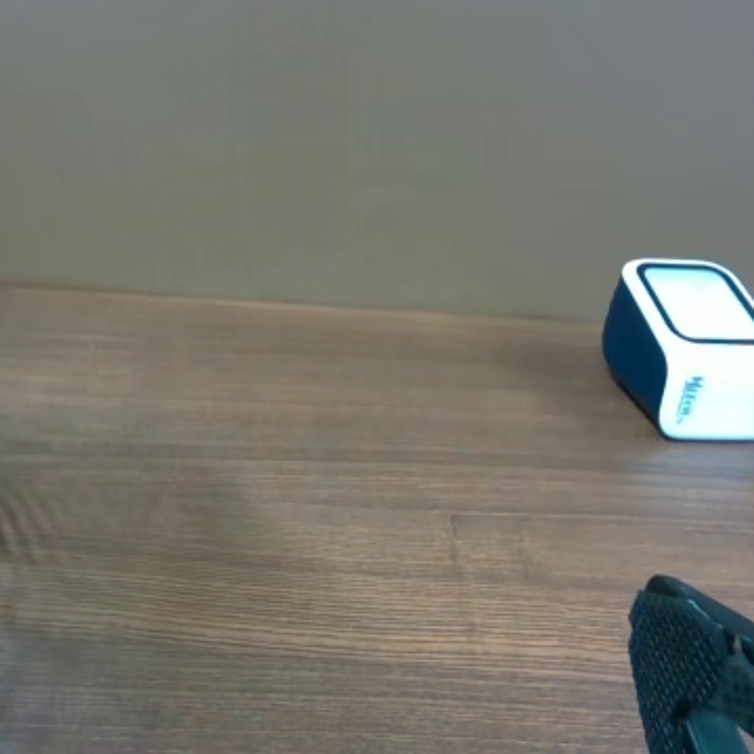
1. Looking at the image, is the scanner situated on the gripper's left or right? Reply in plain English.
For alignment with the scanner, the direction of travel is right.
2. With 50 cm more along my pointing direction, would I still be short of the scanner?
no
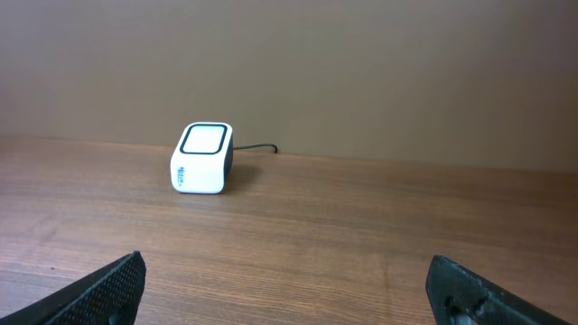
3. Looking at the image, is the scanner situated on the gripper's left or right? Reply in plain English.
For alignment with the scanner, the direction of travel is left.
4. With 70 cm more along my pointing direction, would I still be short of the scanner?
no
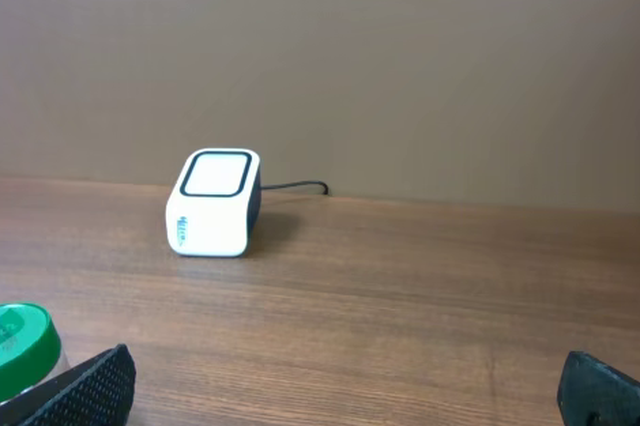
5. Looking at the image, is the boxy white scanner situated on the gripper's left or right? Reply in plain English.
For alignment with the boxy white scanner, the direction of travel is left.
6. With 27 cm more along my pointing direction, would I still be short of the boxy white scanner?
yes
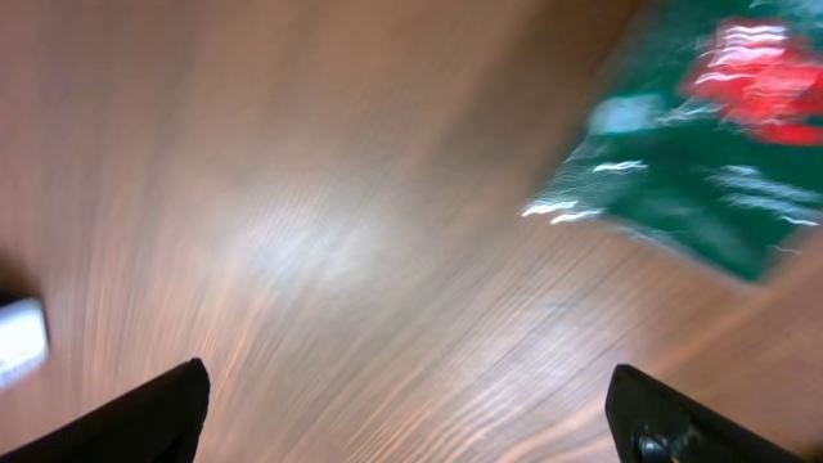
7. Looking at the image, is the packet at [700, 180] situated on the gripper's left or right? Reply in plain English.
For alignment with the packet, the direction of travel is right.
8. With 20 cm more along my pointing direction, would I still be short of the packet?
no
